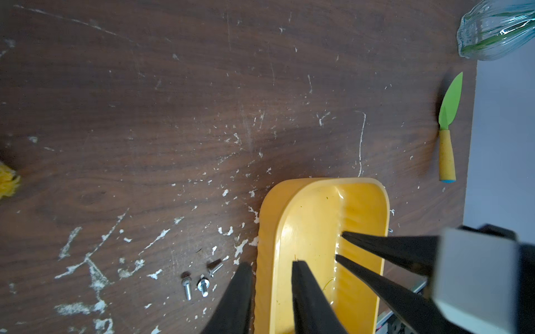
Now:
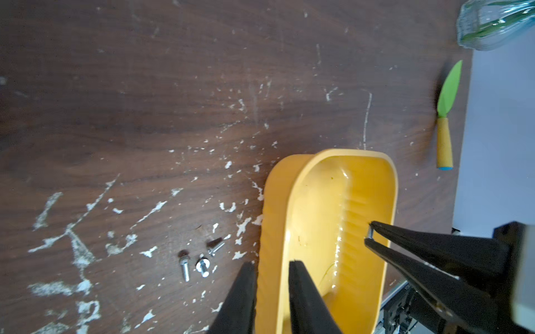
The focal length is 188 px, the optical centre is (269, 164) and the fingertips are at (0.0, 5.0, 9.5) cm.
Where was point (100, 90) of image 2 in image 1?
[111, 139]
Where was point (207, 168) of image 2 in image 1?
[205, 197]
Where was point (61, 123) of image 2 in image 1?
[80, 169]
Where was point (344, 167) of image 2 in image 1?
[338, 187]
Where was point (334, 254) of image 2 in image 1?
[332, 270]
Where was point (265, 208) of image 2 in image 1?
[260, 231]
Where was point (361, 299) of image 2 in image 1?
[358, 314]
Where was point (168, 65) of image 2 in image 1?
[170, 111]
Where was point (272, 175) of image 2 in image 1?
[267, 200]
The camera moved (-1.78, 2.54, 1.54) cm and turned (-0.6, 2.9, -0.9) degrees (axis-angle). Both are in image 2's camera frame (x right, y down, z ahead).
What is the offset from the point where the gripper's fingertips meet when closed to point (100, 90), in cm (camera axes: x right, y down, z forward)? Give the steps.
In image 1: (111, 139)
Lens distortion: small
Without the rotation = (111, 139) rotated by (0.6, -2.9, 0.9) degrees = (94, 133)
Parallax in y = 133 - 90 = 43 px
Pixels from centre = 133 - 164 = -31 px
Depth = (focal length * move down - pixels from centre * move ahead) / parallax = (188 * 2.54 - (-31) * 1.54) / 43 = (477.52 - (-47.74)) / 43 = 525.26 / 43 = 12.2 cm
Right of the camera: about -11.0 cm
Down from the camera: about -4.5 cm
From the fingertips = (right, down, depth) - fingertips = (-11.0, -4.5, 12.2) - (0.0, 5.0, 9.5) = (-11.0, -9.5, 2.7) cm
Would closing now pinch that exact spot? no
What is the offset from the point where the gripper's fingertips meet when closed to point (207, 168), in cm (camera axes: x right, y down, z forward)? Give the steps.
In image 1: (205, 197)
Lens distortion: small
Without the rotation = (205, 197) rotated by (0.6, -2.9, 0.9) degrees = (194, 194)
Parallax in y = 194 - 168 = 26 px
Pixels from centre = 194 - 164 = 30 px
Depth = (focal length * move down - pixels from centre * move ahead) / parallax = (188 * 2.54 - 30 * 1.54) / 26 = (477.52 - 46.2) / 26 = 431.32 / 26 = 16.6 cm
Right of the camera = (x - centre x) * depth / focal length = (207 - 269) * 16.6 / 188 = -5.5 cm
Down from the camera = (y - centre y) * depth / focal length = (168 - 164) * 16.6 / 188 = 0.4 cm
From the fingertips = (right, down, depth) - fingertips = (-5.5, 0.4, 16.6) - (0.0, 5.0, 9.5) = (-5.5, -4.6, 7.1) cm
Would closing now pinch that exact spot? no
